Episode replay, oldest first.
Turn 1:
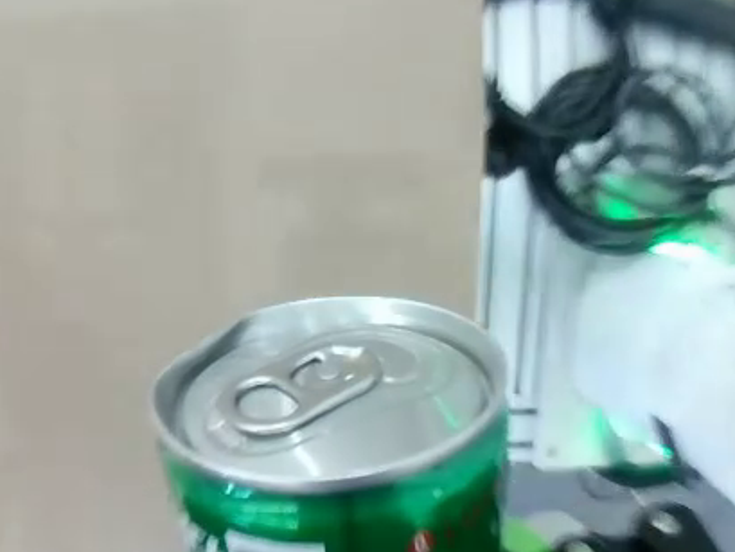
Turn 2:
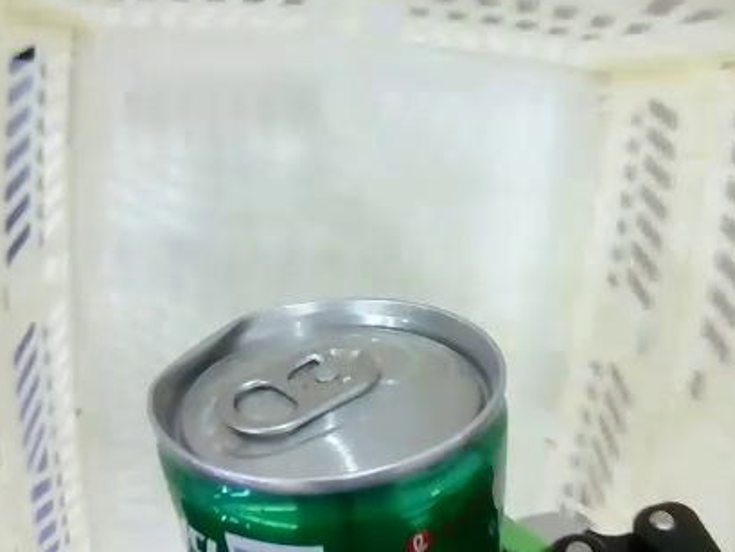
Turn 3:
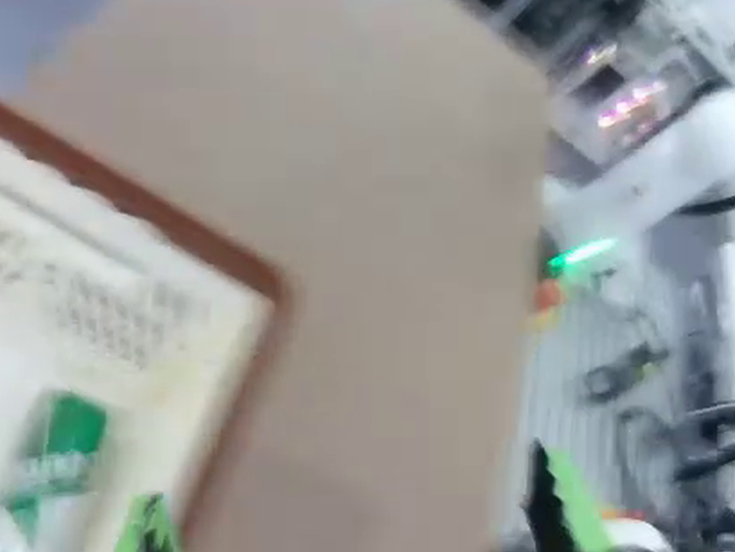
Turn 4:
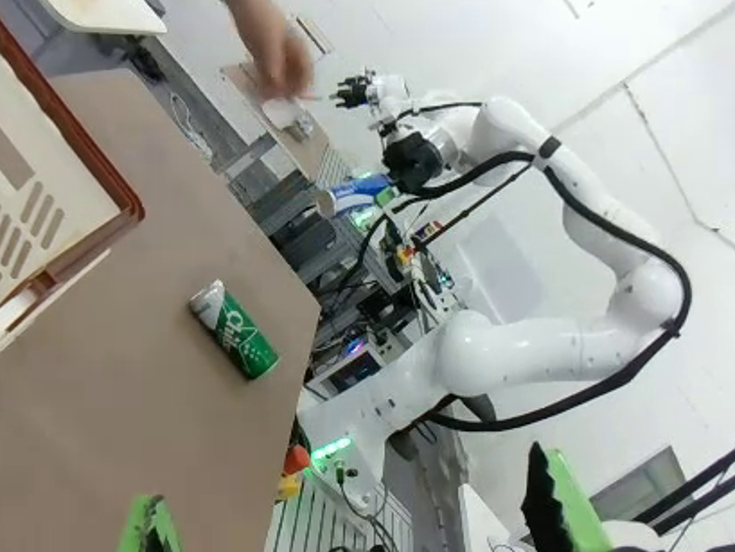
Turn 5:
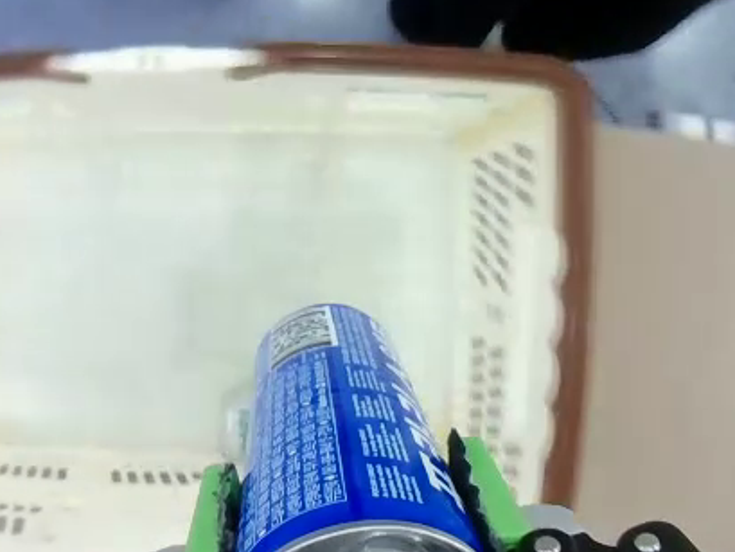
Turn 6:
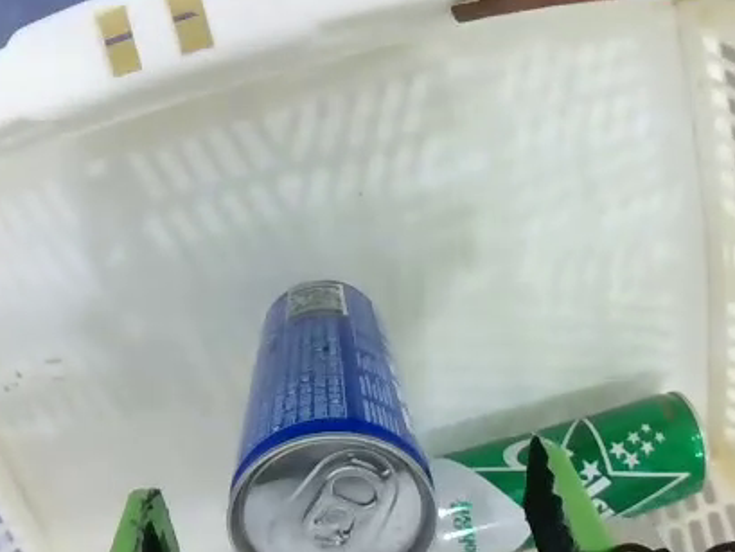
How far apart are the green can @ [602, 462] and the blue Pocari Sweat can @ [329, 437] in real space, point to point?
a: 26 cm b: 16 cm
b
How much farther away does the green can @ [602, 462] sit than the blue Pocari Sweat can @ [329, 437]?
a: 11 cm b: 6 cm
a
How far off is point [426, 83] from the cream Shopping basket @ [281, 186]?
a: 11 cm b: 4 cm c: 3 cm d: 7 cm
d
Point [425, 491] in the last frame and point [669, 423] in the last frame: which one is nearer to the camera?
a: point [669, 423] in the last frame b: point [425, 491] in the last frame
b
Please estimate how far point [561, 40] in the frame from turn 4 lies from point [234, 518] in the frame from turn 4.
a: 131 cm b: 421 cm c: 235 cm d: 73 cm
b
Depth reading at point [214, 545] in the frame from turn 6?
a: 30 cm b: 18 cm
a
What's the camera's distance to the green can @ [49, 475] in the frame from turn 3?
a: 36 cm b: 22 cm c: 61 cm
a
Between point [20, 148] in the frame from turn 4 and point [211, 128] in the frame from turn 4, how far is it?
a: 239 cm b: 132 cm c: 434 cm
c
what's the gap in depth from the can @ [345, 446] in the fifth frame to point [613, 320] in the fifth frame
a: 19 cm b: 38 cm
b
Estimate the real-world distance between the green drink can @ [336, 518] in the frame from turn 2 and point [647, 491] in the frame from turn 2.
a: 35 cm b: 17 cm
b
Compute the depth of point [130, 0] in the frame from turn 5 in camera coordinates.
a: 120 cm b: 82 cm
a
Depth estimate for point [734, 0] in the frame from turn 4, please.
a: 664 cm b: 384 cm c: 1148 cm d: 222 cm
b
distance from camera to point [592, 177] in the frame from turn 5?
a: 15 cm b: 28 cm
b
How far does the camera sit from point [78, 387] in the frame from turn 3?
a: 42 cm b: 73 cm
a
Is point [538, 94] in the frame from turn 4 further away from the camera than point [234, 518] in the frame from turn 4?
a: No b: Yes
b
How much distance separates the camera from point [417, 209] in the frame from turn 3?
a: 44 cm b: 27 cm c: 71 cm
c
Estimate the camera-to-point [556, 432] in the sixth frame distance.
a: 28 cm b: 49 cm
a
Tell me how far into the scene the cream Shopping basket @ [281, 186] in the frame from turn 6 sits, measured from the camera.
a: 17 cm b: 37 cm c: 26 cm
c
